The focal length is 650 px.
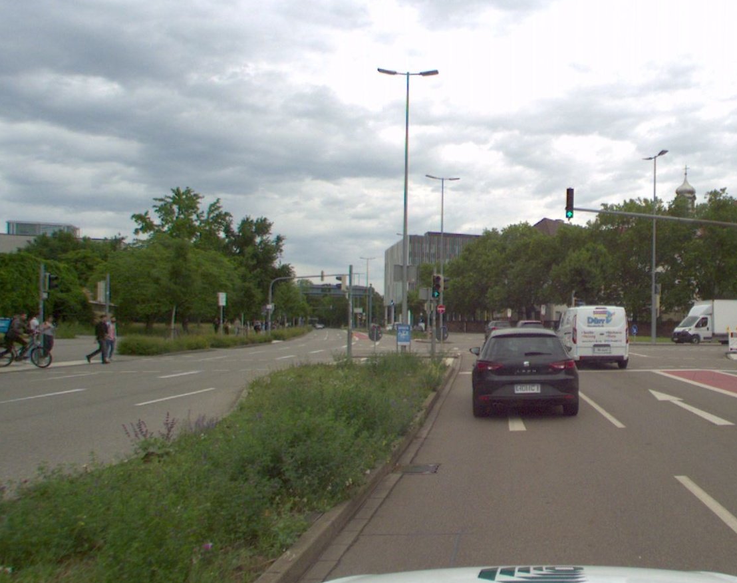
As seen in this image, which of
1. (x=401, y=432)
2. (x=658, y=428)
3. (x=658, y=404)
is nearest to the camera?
(x=401, y=432)

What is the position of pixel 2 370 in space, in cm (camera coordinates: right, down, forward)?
(-1051, 241, 2271)

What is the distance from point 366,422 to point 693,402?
7.36 m

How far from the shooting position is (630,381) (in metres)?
15.4

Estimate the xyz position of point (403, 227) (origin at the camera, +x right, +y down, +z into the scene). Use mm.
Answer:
(1865, -2722, 28444)

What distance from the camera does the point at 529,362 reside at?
9231 millimetres

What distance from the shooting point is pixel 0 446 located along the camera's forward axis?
8.81 metres

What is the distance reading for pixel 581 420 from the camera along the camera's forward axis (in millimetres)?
9485

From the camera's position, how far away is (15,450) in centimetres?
844

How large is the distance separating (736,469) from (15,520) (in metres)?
6.05

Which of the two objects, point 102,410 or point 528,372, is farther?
point 102,410

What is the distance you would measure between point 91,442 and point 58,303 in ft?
179

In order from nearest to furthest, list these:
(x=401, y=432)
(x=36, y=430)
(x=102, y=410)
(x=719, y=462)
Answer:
(x=719, y=462)
(x=401, y=432)
(x=36, y=430)
(x=102, y=410)

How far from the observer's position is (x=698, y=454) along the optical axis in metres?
6.76

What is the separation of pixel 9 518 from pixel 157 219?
7273 cm

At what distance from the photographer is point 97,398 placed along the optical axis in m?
14.7

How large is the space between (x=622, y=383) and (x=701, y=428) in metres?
6.81

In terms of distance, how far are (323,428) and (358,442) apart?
47 cm

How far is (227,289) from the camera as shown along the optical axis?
5608cm

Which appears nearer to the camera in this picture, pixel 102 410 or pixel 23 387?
pixel 102 410

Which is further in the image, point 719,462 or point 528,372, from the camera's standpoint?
point 528,372

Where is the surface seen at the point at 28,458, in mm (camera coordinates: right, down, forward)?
(-3467, 1794, 7968)

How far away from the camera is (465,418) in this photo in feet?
34.7
